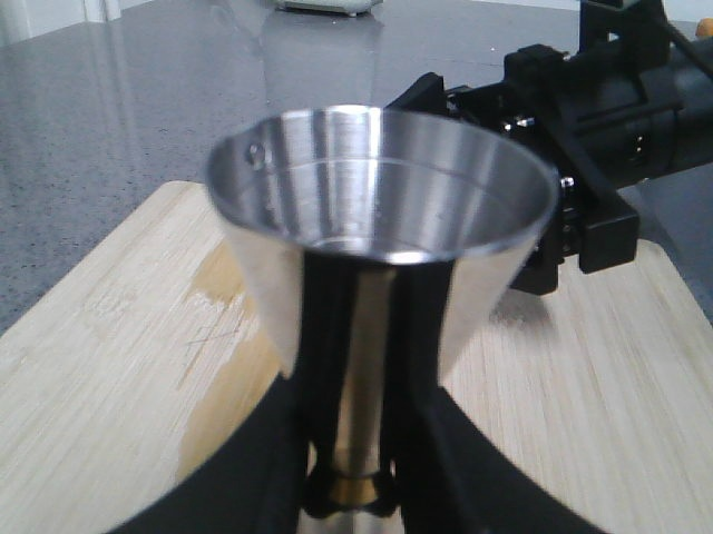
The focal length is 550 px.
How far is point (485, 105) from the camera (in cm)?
26.0
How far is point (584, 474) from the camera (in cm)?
17.0
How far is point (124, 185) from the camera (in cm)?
34.0
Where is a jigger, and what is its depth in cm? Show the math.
Pixel: (380, 227)
Edges: (359, 107), (359, 510)
Size in pixels = 510 − 107 = 403 px
True size ≈ 7.0 cm
Depth = focal length × true size ÷ size in pixels = 550 × 7.0 ÷ 403 = 9.6 cm
